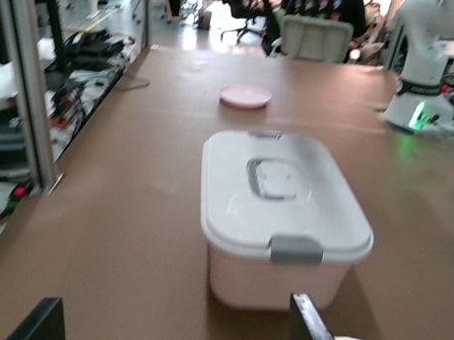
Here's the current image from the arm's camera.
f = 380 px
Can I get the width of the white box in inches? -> 9.0 inches
